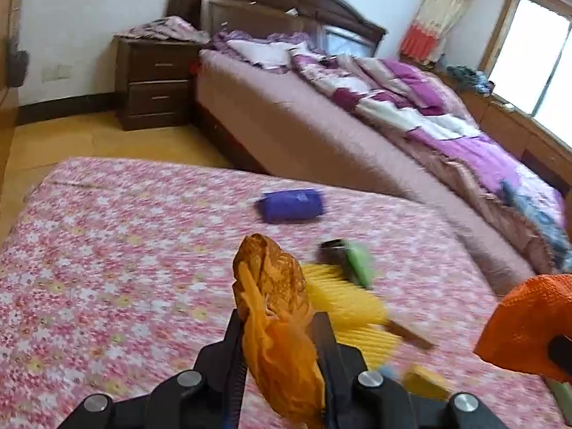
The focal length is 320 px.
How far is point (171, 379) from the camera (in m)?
0.077
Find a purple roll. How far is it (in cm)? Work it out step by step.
Pixel: (303, 203)
Endpoints: (259, 208), (323, 203)
Size in pixels = sqrt((323 - 259)^2 + (208 - 203)^2) = 64 px
Physical size: about 7.2 cm
Depth = focal length * physical size / size in pixels = 320 * 7.2 / 64 = 36.0 cm
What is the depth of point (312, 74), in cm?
153.3
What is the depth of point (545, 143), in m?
2.063
